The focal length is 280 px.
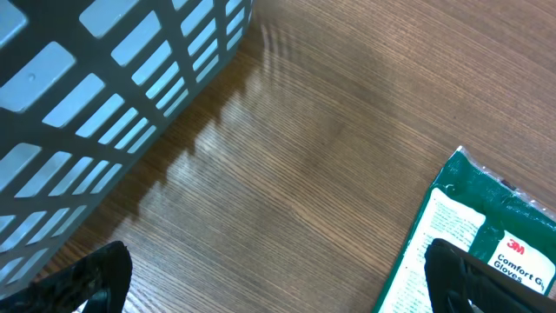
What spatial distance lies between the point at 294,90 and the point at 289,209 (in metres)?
0.115

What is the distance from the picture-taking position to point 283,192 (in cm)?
25.8

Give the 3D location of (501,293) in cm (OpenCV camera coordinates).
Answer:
(5.1, 3.1, 6.4)

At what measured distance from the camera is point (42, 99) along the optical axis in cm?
10.1

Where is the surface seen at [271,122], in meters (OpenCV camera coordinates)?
(-0.008, -0.033, 0.270)

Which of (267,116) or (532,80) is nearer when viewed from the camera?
(267,116)

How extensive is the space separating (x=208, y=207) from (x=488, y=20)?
36.3 centimetres

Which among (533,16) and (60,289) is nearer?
(60,289)

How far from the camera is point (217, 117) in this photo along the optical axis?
26.6cm

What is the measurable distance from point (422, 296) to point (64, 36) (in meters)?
0.296

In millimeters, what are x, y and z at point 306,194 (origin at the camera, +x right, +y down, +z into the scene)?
(24, 34, 260)

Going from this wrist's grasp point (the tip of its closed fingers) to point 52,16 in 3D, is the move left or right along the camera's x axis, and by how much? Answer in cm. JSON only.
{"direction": "left", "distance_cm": 6.7}

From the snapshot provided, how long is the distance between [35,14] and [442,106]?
1.035 ft

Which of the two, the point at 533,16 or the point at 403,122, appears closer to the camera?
the point at 403,122

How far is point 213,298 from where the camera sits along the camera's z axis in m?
0.237

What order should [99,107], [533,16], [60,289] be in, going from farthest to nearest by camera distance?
[533,16], [99,107], [60,289]

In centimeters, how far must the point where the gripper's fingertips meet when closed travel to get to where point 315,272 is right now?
17.0

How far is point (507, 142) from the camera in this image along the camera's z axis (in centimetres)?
28.6

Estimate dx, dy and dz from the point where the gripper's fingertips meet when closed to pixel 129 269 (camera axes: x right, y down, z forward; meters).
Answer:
(-0.049, 0.003, -0.003)

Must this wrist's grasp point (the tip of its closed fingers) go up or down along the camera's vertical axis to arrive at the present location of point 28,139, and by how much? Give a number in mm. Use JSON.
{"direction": "up", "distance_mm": 40}

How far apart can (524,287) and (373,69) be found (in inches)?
10.14

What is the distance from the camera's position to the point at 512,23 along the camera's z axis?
31.4 centimetres

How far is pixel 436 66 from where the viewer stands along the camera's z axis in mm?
296

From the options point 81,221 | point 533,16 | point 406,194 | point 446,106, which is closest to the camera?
point 81,221

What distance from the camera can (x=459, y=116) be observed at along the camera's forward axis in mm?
287

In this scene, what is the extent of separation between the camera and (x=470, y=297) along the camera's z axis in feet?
0.227

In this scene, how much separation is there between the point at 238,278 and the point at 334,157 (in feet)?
0.453
